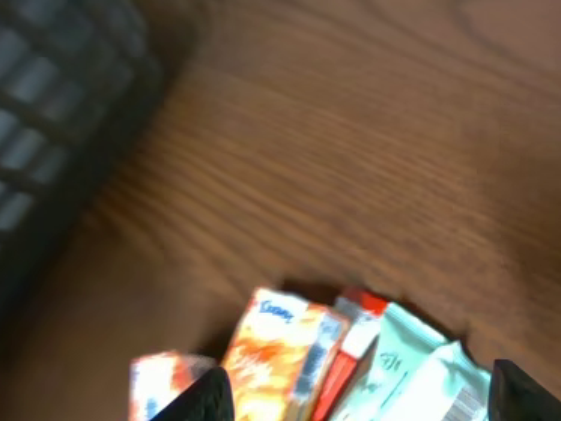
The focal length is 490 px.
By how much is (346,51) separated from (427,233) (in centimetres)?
14.9

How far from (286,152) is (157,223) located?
101mm

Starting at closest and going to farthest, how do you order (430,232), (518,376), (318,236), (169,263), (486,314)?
(518,376) < (486,314) < (430,232) < (318,236) < (169,263)

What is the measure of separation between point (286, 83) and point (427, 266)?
16.8 cm

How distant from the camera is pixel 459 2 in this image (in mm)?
330

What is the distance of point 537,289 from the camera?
9.69 inches

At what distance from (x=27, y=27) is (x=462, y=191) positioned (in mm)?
254

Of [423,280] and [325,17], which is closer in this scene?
[423,280]

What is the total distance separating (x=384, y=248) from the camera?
28.5 cm

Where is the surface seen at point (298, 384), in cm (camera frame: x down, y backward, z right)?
(8.6, -24.1, 1.0)

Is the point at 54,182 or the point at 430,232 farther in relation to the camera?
the point at 54,182

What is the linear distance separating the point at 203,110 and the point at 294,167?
0.090m

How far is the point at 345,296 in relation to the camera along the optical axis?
0.280m

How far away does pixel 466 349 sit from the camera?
24.9 centimetres

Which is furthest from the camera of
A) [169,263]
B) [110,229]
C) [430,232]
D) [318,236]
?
[110,229]

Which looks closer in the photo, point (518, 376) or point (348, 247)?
point (518, 376)

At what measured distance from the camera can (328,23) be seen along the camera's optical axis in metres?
0.362

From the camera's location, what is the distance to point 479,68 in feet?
1.006

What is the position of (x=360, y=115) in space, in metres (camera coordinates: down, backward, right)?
(-0.064, -0.325, 0.054)

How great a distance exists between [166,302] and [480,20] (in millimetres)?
281

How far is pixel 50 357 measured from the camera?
1.114 ft

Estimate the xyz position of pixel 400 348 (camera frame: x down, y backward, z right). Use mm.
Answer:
(72, -247, 63)

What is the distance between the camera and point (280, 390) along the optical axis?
24.0 centimetres
